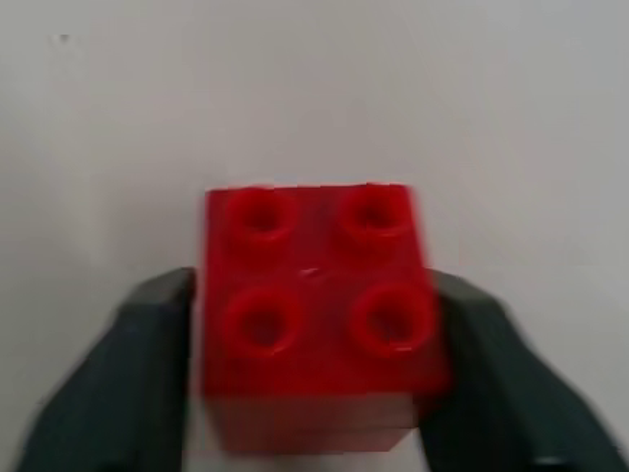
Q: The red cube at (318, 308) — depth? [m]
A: 0.078 m
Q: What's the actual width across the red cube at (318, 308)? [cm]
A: 3.2 cm
